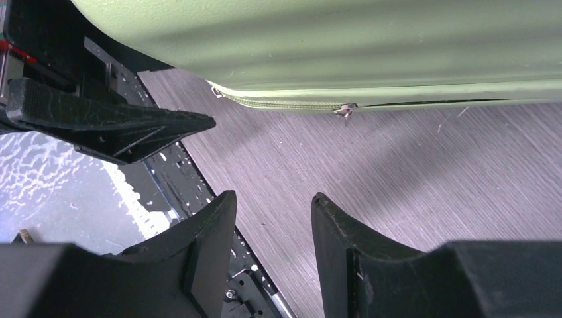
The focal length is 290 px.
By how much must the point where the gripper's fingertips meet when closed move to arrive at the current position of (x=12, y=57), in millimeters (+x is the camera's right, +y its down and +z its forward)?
(-146, -77, 11)

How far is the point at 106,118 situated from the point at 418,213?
0.274 m

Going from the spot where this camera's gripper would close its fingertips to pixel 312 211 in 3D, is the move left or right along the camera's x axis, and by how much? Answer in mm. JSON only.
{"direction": "right", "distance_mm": 20}

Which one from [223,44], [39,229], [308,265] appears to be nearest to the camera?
[223,44]

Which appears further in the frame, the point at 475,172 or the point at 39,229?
the point at 39,229

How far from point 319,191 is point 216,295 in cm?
21.8

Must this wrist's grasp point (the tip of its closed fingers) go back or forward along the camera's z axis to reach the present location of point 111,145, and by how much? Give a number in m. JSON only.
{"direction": "forward", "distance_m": 0.060}

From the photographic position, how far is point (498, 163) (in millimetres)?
250

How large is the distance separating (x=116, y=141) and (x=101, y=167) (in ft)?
0.834

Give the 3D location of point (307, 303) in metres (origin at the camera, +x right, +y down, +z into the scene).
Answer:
(0.034, 0.159, 0.322)

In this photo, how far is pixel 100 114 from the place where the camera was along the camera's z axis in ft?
0.585

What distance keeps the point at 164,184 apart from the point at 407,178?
0.299m

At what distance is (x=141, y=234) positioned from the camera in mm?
401

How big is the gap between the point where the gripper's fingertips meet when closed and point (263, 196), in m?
0.186

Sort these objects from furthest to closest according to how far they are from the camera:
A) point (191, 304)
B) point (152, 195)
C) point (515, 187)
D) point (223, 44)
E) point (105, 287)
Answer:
point (152, 195) > point (515, 187) > point (223, 44) > point (191, 304) > point (105, 287)

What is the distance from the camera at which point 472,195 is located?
259mm

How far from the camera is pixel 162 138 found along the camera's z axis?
23.0 cm

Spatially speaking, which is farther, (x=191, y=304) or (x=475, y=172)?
(x=475, y=172)

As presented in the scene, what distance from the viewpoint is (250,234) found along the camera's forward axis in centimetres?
34.3

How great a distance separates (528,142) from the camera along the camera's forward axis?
24.2cm

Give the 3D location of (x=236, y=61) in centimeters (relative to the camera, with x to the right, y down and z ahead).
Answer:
(-1.7, -4.1, 11.6)

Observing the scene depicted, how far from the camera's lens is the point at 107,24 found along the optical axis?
9.8 cm

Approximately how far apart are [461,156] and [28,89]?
0.320 m

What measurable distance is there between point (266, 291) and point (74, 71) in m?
0.288

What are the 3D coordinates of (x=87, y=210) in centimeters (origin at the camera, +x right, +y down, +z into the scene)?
(-29.3, 7.4, 43.8)

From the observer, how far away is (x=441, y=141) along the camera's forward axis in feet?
0.871

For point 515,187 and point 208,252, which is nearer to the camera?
point 208,252
